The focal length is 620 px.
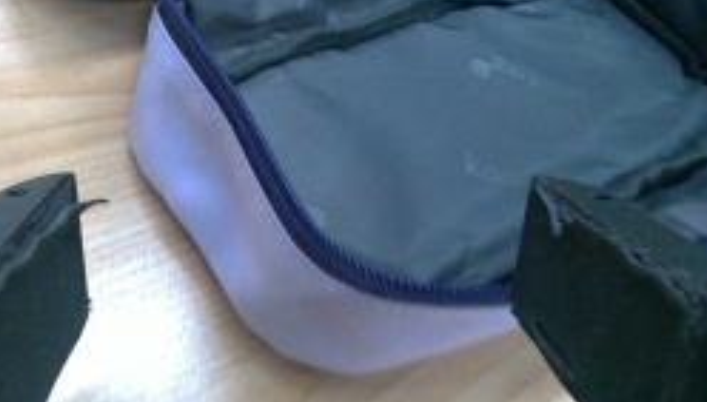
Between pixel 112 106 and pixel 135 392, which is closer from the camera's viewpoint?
pixel 135 392

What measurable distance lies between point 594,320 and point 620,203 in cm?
2.0

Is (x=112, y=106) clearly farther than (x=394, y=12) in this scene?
No

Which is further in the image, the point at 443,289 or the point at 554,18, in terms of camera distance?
the point at 554,18

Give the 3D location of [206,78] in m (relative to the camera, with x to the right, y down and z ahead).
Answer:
(-0.033, -0.027, 0.136)

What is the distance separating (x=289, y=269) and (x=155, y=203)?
0.054 meters

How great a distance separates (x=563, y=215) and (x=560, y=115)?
13.4 cm

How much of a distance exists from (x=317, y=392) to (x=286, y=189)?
5.7 centimetres

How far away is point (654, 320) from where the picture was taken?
0.080m

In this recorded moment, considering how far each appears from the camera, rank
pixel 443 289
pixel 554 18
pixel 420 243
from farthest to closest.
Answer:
pixel 554 18 > pixel 420 243 > pixel 443 289

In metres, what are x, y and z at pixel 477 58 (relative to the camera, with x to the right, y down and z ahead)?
(0.042, -0.049, 0.223)

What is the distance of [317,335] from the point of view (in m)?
0.130

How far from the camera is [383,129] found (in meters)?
0.188

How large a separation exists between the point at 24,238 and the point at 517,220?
140 millimetres

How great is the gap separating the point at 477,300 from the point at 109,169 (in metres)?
0.099

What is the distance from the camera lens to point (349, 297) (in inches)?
4.69

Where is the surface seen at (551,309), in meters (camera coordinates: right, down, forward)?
(0.030, 0.017, 0.099)

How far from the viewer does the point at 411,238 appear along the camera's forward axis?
0.547 ft

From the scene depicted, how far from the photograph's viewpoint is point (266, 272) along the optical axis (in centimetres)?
12.9

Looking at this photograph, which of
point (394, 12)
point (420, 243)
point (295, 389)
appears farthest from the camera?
point (394, 12)

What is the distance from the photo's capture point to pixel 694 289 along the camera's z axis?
0.252 feet

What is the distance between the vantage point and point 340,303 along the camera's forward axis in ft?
0.396

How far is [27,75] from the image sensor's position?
165 mm
